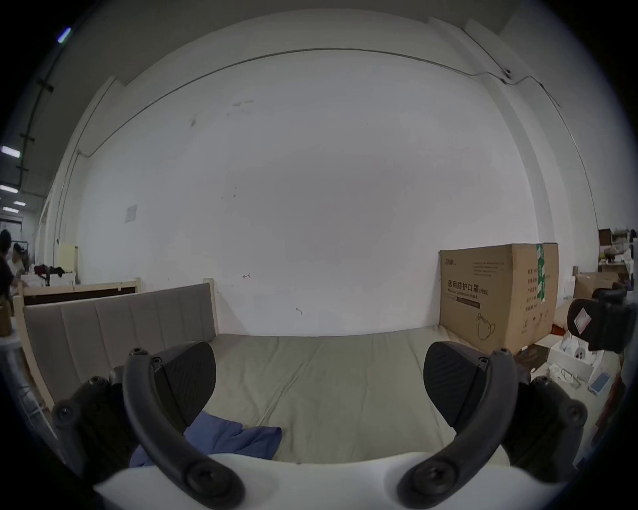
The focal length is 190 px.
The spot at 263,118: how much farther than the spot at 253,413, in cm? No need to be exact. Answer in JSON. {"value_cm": 76}
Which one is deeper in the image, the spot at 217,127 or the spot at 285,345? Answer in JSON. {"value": "spot at 217,127"}
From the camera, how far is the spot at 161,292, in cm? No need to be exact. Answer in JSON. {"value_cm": 67}
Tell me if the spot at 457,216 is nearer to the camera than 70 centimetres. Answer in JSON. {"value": false}
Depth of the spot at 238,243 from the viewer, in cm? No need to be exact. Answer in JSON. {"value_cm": 115}
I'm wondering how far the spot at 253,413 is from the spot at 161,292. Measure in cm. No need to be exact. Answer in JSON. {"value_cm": 67}
